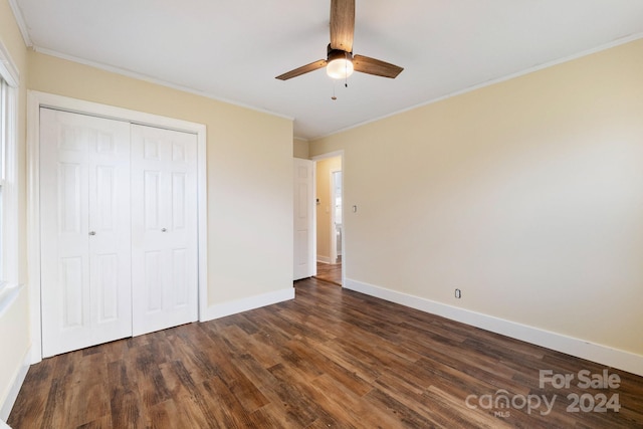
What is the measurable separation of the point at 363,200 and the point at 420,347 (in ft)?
7.31

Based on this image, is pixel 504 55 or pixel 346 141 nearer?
pixel 504 55

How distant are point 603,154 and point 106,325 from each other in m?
4.74

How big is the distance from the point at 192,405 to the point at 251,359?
0.60 metres

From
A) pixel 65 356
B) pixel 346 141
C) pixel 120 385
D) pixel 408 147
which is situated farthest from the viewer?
pixel 346 141

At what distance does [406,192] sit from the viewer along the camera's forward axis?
359 centimetres

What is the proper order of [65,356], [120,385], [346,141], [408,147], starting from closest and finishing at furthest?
[120,385]
[65,356]
[408,147]
[346,141]

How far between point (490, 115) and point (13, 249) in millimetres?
4292

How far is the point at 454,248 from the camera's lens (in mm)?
3131

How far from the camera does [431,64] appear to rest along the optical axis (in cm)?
249

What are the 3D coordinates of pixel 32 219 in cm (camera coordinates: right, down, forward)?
(-238, 4, 218)

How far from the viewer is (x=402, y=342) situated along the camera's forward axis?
2.61 metres

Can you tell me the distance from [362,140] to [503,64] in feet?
6.55

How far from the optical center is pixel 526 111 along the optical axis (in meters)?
2.59

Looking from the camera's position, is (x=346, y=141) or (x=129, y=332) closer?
(x=129, y=332)

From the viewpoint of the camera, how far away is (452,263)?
3.14 metres

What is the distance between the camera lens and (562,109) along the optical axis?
2408 mm

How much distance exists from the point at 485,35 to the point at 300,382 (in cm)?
304

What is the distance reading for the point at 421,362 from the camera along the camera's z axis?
226 centimetres

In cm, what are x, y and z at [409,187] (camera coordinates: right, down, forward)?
(118, -36, 356)

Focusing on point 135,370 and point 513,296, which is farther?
point 513,296

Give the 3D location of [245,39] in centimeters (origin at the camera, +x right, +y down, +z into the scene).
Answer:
(-61, -141, 213)

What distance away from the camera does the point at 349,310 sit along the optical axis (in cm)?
341
